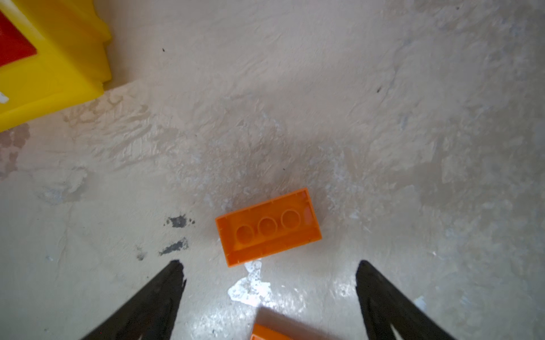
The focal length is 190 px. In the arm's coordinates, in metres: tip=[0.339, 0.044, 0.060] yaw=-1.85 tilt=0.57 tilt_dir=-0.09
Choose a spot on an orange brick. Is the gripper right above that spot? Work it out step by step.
Orange brick: at (260, 230)
Spot straight below the gripper: (272, 256)
Offset right in the picture: about -0.008 m
Offset up in the picture: about 0.014 m
Picture right, in the arm's axes = (cos(yaw), sin(yaw)) = (cos(-1.85), sin(-1.85)) = (-0.276, -0.961)
Picture up, in the arm's axes = (-sin(yaw), cos(yaw)) = (0.961, -0.276)
Move = offset right * picture right + offset up * picture up = -0.008 * (-0.276, -0.961) + 0.014 * (0.961, -0.276) = (0.016, 0.004) m
Goal = tip + move = (0.339, 0.044) + (0.016, 0.004) = (0.355, 0.048) m
Length of the move = sqrt(0.016^2 + 0.004^2) = 0.016 m
Lined up (within 0.02 m)? 0.016 < 0.02, so yes
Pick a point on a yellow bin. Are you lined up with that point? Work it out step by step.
Yellow bin: at (55, 79)
Spot straight below the gripper: (272, 256)
Offset right in the picture: about -0.126 m
Offset up in the picture: about 0.100 m
Picture right, in the arm's axes = (cos(yaw), sin(yaw)) = (cos(-1.85), sin(-1.85)) = (-0.276, -0.961)
Picture up, in the arm's axes = (-sin(yaw), cos(yaw)) = (0.961, -0.276)
Move = offset right * picture right + offset up * picture up = -0.126 * (-0.276, -0.961) + 0.100 * (0.961, -0.276) = (0.131, 0.093) m
Goal = tip + move = (0.339, 0.044) + (0.131, 0.093) = (0.470, 0.137) m
Length of the move = sqrt(0.131^2 + 0.093^2) = 0.161 m
Lined up (within 0.02 m)? 0.161 >= 0.02, so no
